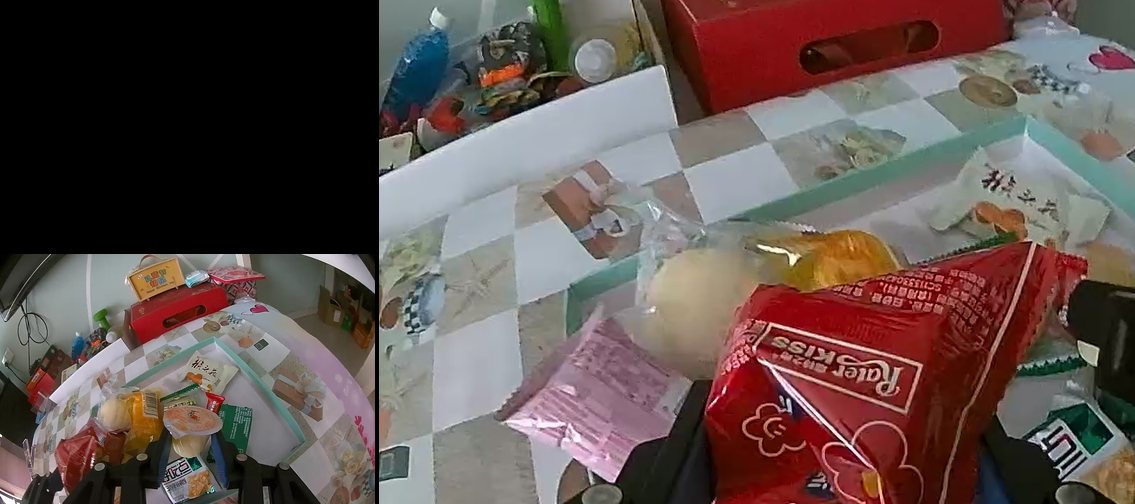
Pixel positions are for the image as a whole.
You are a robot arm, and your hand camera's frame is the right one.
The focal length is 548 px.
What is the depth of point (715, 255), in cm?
23.4
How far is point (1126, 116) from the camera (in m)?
0.349
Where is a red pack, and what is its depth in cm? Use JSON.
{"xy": [879, 417], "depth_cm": 8.5}
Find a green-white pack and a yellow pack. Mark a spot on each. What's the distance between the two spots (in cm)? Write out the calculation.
Green-white pack: at (1100, 453), depth ≈ 17.2 cm
Yellow pack: at (834, 256), depth ≈ 22.6 cm
Offset in the image plane ≈ 12.0 cm
Depth offset = 22.6 − 17.2 = 5.4 cm
Distance = √(offset in the image plane² + depth offset²) = √(12.0² + 5.4²) = 13.2 cm
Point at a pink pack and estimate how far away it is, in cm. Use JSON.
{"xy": [593, 407], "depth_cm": 17.3}
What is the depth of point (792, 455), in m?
0.095
